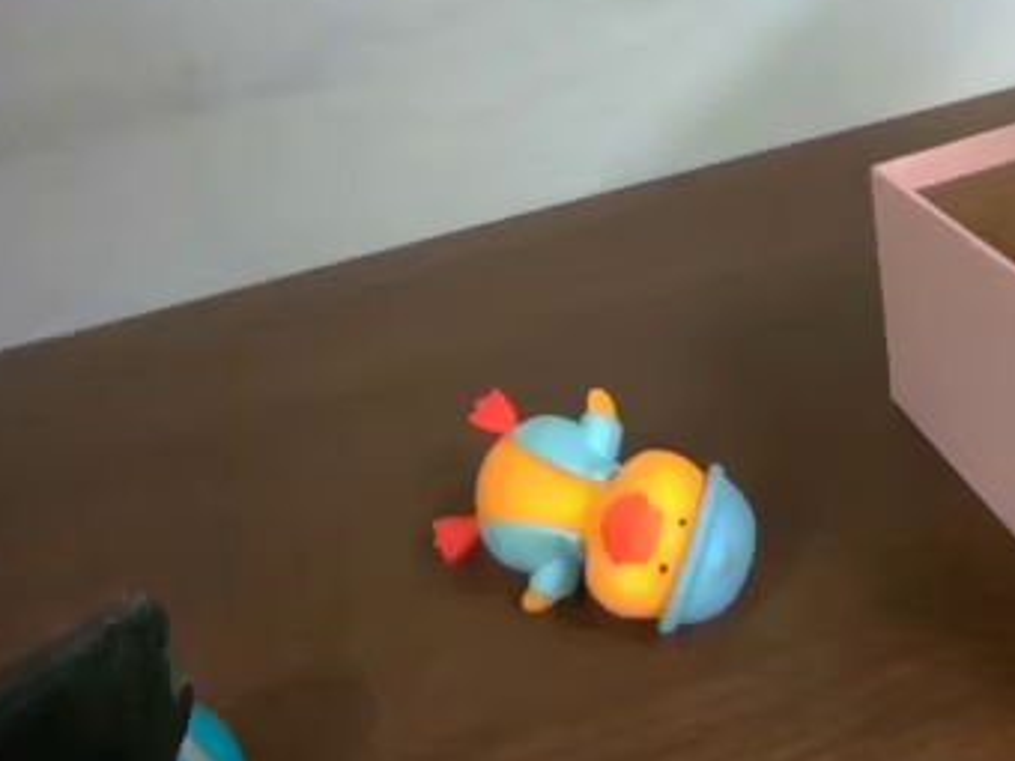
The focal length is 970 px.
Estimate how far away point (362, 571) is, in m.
0.36
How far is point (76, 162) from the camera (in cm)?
55.9
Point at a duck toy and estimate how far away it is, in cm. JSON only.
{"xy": [631, 526], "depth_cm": 29.2}
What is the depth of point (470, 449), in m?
0.42
